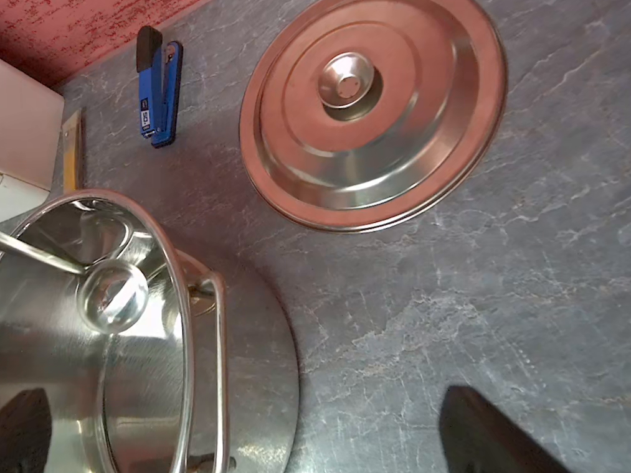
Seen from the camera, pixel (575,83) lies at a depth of 35.7 centimeters.
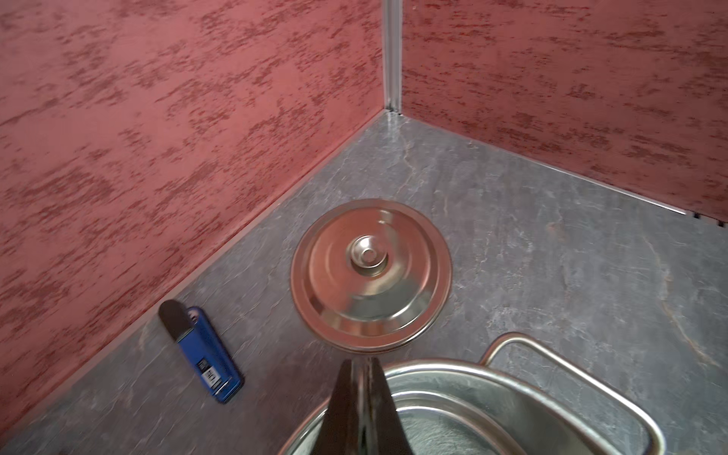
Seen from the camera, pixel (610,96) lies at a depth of 44.9 centimeters.
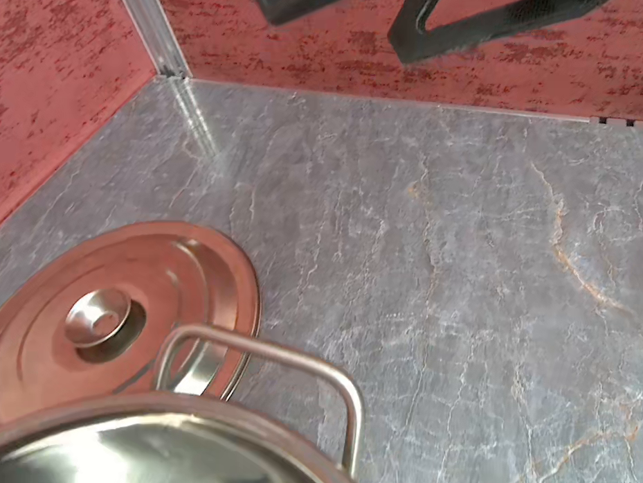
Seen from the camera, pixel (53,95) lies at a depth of 66.5 centimeters.
